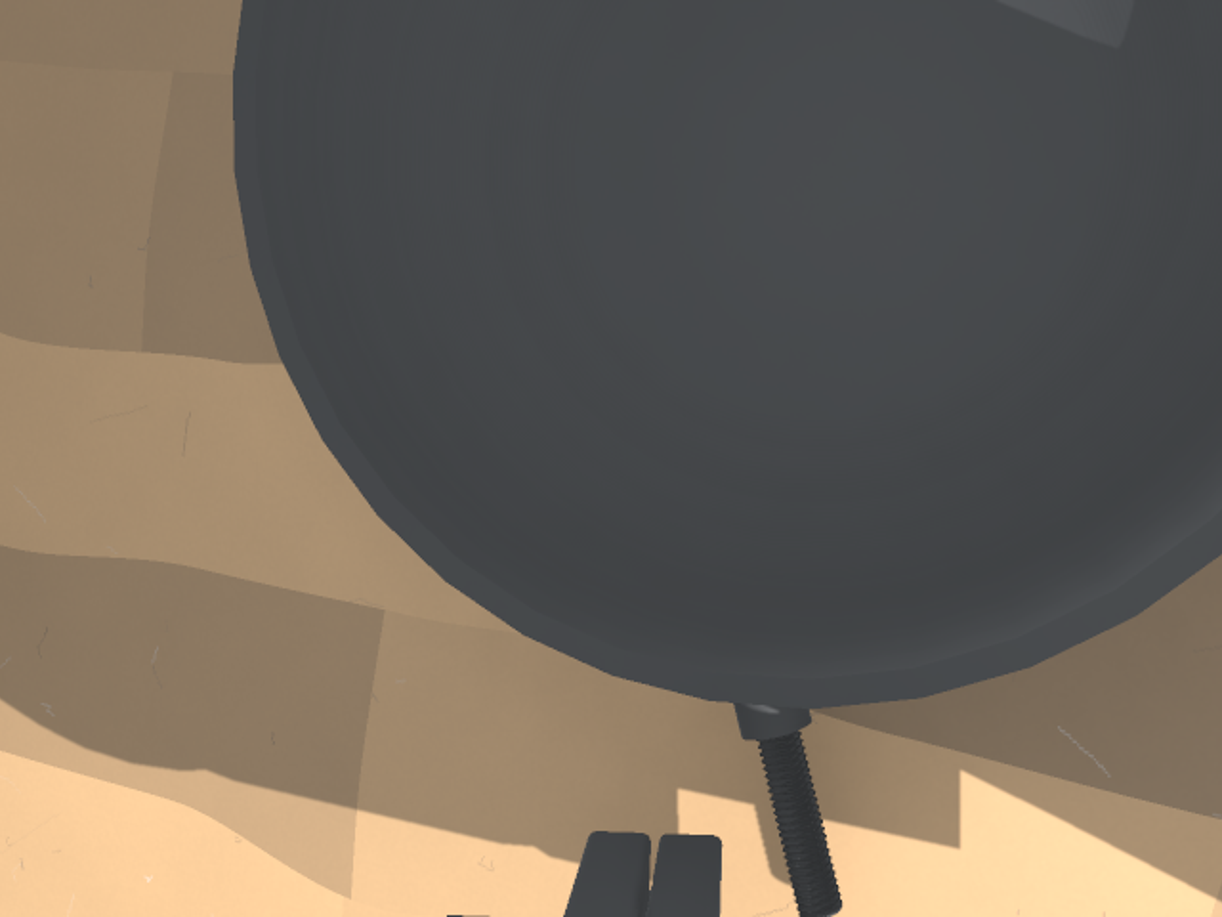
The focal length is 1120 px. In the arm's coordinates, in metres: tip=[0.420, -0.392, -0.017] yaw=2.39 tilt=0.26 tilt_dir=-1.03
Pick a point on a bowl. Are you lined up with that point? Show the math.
Bowl: pixel (839, 302)
Going straight down, the gripper lands at: (683, 856)
Error right in the picture: about 0.019 m
Error up in the picture: about 0.074 m
Picture right, in the arm's axes = (cos(yaw), sin(yaw)) = (cos(2.39), sin(2.39)) = (-0.731, 0.683)
Picture up, in the arm's axes = (-sin(yaw), cos(yaw)) = (-0.683, -0.731)
Move = error right * picture right + error up * picture up = 0.019 * (-0.731, 0.683) + 0.074 * (-0.683, -0.731) = (-0.064, -0.041) m
Goal = tip + move = (0.420, -0.392) + (-0.064, -0.041) = (0.356, -0.433) m
Distance to move = sqrt((-0.064)^2 + (-0.041)^2) = 0.076 m
Lined up (within 0.02 m)? 0.076 >= 0.02, so no
